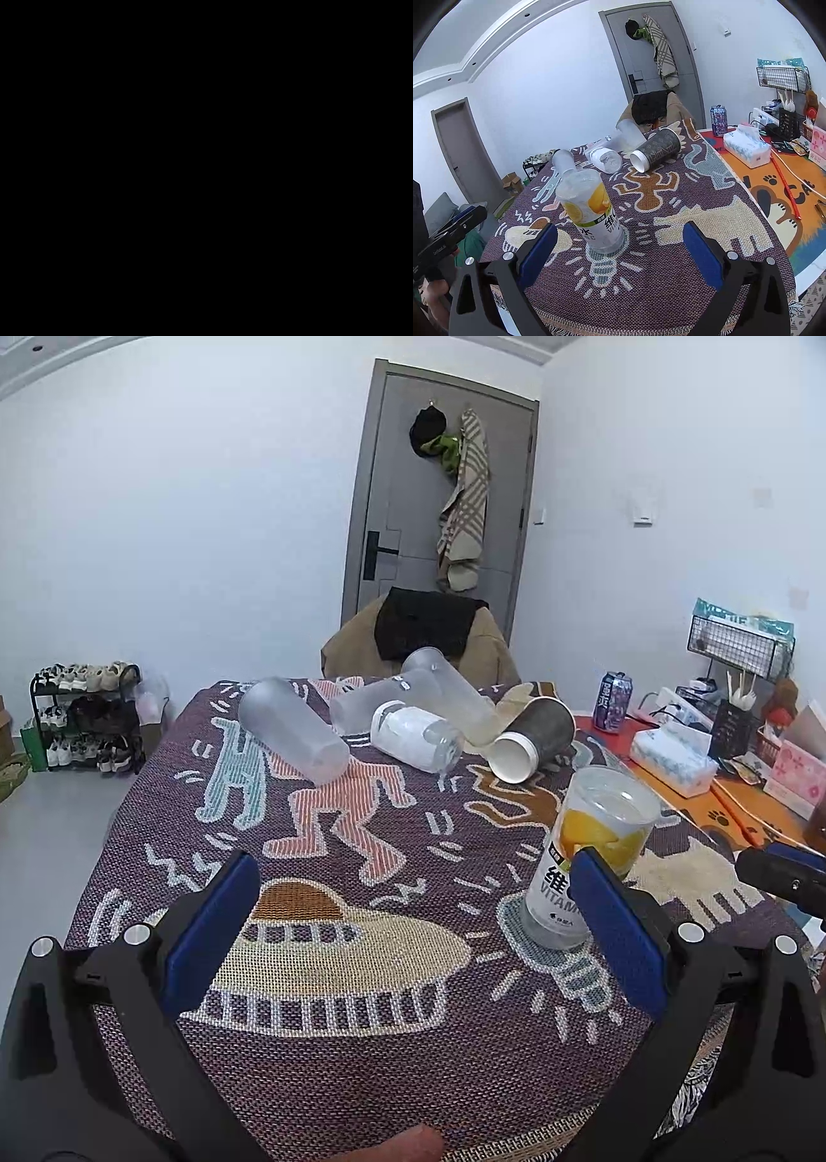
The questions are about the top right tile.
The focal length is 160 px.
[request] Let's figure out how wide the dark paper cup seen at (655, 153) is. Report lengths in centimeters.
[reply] 7.5 centimeters
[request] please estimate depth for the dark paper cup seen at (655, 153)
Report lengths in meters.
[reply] 0.407 meters
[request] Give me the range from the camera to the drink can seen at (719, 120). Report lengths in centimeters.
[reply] 47.0 centimeters
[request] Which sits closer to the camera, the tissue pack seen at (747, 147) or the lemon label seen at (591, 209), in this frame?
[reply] The lemon label
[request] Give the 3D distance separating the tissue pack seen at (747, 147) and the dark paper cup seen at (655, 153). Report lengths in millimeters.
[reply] 254 millimeters
